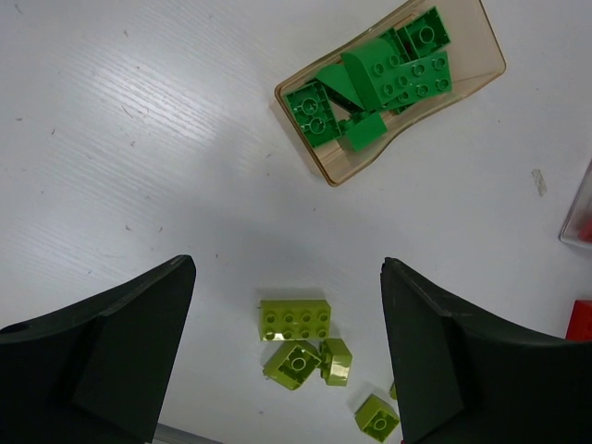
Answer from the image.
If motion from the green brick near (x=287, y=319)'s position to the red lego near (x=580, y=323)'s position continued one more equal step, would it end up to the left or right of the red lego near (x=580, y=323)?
right
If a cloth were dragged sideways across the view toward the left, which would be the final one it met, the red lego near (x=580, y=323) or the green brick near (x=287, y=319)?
the green brick
